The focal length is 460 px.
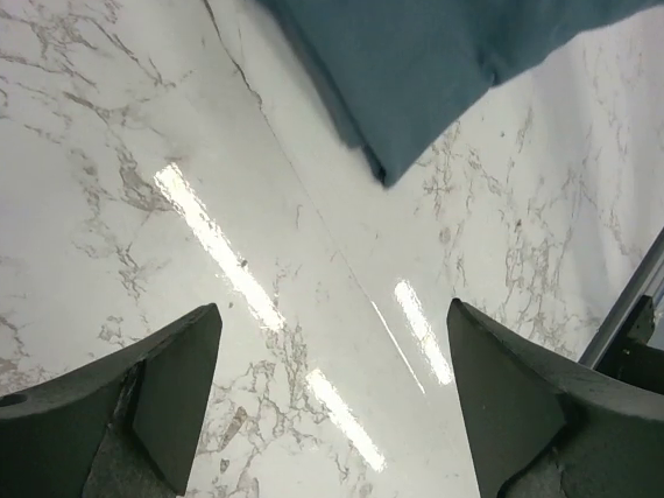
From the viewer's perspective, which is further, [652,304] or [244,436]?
[652,304]

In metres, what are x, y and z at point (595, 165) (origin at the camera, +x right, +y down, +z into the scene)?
(0.270, -0.086, 0.462)

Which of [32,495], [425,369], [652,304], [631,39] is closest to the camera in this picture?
[32,495]

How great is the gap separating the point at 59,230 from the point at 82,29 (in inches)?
3.14

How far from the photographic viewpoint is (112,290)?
20.2cm

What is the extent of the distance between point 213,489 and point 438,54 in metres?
0.278

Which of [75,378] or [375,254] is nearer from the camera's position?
[75,378]

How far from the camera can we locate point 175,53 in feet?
0.663

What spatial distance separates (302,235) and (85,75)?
0.127 metres

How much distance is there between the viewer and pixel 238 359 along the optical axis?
24.7 cm

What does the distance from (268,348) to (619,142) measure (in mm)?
448

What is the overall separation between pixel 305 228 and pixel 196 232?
63 mm

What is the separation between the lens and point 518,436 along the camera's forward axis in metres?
0.092

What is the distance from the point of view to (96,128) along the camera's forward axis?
0.617 feet

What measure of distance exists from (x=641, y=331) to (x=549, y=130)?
1.206 feet

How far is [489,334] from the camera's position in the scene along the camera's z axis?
0.112m

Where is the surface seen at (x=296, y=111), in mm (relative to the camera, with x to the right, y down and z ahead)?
(-19, -73, 243)

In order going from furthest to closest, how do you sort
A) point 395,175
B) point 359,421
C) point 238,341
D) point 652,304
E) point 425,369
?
point 652,304, point 425,369, point 359,421, point 395,175, point 238,341

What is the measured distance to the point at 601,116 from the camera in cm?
45.1

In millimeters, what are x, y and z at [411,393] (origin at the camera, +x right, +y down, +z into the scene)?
(60, 109, 342)

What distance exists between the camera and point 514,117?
0.362m

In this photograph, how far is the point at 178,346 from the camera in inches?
4.39

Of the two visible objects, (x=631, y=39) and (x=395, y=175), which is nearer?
(x=395, y=175)
